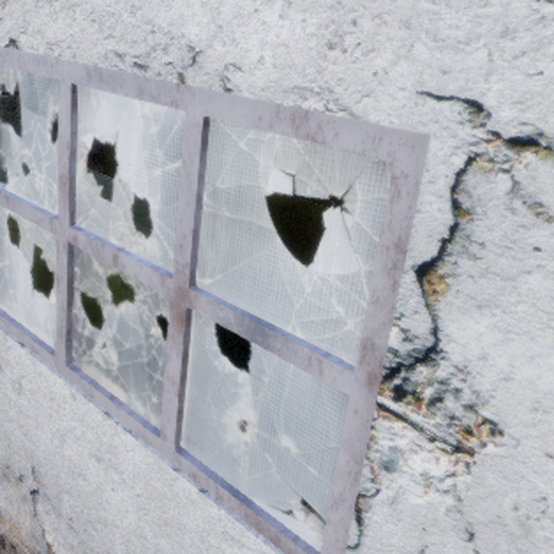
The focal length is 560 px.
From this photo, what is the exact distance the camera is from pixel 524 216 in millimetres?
2130

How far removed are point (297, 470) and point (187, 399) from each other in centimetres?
445

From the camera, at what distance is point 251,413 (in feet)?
28.8

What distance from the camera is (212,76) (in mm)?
2865

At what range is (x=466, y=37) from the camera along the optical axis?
207cm

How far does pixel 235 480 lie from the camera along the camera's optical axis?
12.4 ft

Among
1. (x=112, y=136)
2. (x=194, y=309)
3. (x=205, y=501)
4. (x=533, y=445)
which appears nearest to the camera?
(x=533, y=445)

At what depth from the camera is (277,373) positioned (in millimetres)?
9868

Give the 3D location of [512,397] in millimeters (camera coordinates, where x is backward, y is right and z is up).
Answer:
(-2355, 921, -457)

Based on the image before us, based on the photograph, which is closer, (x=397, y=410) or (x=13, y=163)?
(x=397, y=410)

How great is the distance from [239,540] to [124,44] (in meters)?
3.08

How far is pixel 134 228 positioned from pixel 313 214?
10.3 feet

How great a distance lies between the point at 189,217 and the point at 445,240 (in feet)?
5.07

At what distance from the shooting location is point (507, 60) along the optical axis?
201 centimetres

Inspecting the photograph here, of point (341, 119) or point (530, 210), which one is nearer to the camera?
point (530, 210)

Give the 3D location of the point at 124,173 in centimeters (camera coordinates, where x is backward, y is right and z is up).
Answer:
(-1153, -322, 220)

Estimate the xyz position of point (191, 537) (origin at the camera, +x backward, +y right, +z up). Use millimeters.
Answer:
(-3970, -577, -1684)

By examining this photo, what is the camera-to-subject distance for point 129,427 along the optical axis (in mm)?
4206

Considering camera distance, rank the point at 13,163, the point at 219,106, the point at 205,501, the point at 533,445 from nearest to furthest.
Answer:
1. the point at 533,445
2. the point at 219,106
3. the point at 205,501
4. the point at 13,163

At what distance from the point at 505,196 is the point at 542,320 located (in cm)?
48

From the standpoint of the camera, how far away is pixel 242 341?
7514 millimetres

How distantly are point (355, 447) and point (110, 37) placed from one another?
272 centimetres

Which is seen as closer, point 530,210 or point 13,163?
point 530,210
